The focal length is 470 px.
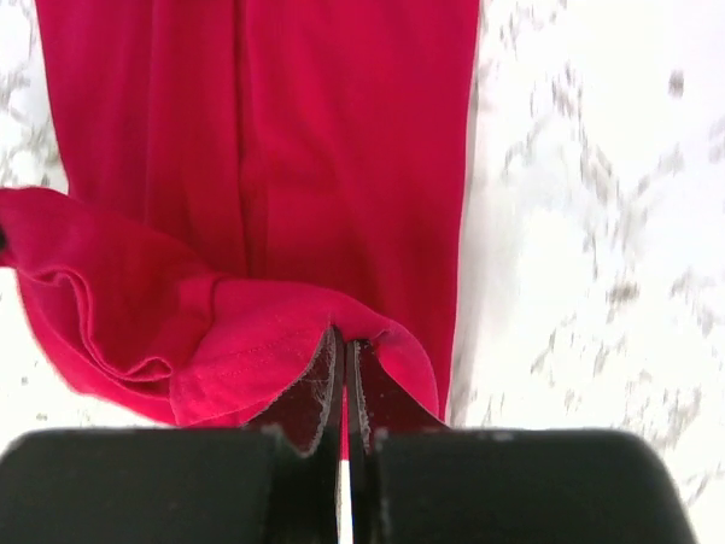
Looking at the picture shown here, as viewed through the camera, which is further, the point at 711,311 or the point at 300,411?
the point at 711,311

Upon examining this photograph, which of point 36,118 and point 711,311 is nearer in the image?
point 711,311

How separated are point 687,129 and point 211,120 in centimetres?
19.7

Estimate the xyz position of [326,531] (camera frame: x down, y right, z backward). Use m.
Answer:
(0.035, -0.005, -0.063)

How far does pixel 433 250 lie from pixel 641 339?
97mm

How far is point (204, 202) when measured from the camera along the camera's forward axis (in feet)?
0.71

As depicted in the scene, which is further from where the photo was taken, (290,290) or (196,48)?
(196,48)

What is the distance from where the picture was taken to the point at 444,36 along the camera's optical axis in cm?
19.0

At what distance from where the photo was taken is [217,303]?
0.621 feet

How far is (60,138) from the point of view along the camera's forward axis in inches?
9.21

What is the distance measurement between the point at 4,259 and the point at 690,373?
0.27m

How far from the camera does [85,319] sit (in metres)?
0.17

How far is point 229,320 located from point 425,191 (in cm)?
9.7

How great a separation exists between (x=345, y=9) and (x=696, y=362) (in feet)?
0.69

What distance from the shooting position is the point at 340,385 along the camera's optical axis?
0.334 feet

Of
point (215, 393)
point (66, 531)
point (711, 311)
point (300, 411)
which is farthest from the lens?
point (711, 311)

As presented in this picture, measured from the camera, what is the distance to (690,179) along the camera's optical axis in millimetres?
187

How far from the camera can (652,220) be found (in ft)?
0.63

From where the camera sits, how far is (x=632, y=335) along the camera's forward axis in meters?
0.20

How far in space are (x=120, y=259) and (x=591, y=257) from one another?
0.19 metres

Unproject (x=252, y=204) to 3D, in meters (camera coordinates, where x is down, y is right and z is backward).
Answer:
(-0.031, -0.051, -0.216)

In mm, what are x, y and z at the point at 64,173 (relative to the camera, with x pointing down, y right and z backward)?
(-53, -160, -248)

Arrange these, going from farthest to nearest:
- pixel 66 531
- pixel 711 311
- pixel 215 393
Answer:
pixel 711 311
pixel 215 393
pixel 66 531
